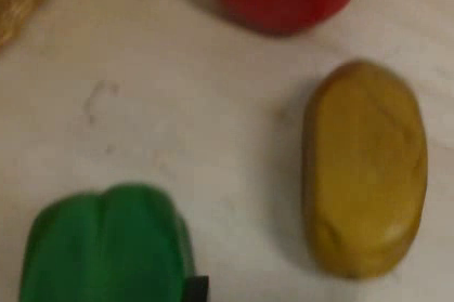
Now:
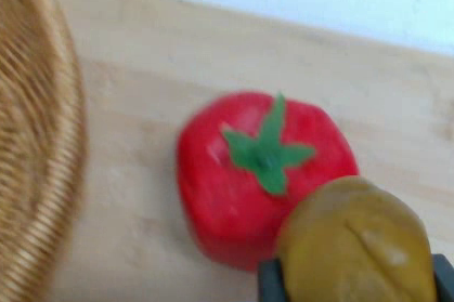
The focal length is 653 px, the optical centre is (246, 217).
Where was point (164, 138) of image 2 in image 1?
out of view
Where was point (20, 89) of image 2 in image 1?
out of view
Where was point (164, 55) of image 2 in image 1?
out of view
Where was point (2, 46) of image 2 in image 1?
out of view
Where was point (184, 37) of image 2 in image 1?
out of view
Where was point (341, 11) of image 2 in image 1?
out of view
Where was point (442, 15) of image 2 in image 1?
out of view
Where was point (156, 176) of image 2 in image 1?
out of view
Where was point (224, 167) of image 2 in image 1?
out of view
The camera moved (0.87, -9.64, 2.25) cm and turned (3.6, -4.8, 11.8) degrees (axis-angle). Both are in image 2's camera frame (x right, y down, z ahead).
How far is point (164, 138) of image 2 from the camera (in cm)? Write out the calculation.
Match in image 1: out of view, so can't triangulate
Estimated depth ≈ 32.2 cm
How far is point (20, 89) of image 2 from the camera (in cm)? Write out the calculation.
Match in image 1: out of view, so can't triangulate
Estimated depth ≈ 32.0 cm
